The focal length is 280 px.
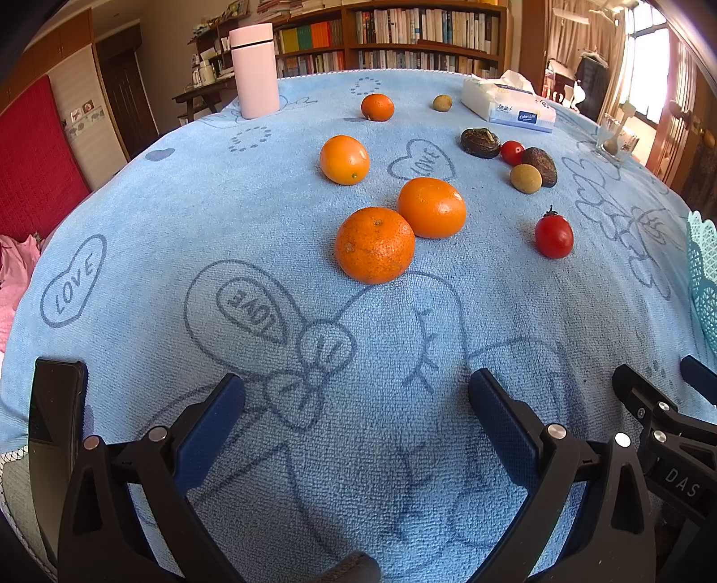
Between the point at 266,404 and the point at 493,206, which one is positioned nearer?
the point at 266,404

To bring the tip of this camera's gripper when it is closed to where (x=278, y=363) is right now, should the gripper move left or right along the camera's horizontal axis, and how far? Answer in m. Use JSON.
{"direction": "left", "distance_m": 0.033}

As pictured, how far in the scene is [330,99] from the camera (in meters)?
0.345

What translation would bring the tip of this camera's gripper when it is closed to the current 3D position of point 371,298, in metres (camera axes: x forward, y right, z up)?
(0.006, 0.008, 0.033)

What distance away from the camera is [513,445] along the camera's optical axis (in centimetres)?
6.7

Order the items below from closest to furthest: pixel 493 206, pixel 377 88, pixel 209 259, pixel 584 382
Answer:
1. pixel 584 382
2. pixel 209 259
3. pixel 493 206
4. pixel 377 88

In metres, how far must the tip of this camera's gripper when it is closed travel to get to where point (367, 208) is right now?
0.078

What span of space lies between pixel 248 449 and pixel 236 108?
485 mm

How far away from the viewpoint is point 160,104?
2.617 meters

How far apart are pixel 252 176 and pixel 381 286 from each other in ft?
0.506

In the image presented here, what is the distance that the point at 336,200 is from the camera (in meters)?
0.184

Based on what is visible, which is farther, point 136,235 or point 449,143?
point 449,143

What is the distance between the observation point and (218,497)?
78mm

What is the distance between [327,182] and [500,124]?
0.891 ft

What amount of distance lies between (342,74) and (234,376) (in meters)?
0.519

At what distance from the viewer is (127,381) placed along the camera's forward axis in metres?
0.102

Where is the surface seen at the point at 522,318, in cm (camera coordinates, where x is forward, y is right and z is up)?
(12.3, 8.6, -1.1)

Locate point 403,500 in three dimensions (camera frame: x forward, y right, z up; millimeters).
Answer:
(78, 17, -73)

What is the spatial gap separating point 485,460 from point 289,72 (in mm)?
2072

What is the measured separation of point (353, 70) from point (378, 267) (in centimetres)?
48.2

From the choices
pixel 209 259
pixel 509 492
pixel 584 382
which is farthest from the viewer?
pixel 209 259

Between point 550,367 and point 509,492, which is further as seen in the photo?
point 550,367

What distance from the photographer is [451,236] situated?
15.9 centimetres

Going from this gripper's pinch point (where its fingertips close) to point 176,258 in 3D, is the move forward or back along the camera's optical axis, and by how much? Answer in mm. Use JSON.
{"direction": "forward", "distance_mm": 19}

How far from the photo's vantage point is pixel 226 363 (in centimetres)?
11.4

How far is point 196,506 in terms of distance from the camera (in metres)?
0.074

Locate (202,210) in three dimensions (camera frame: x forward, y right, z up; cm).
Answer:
(17.7, -11.5, 6.4)
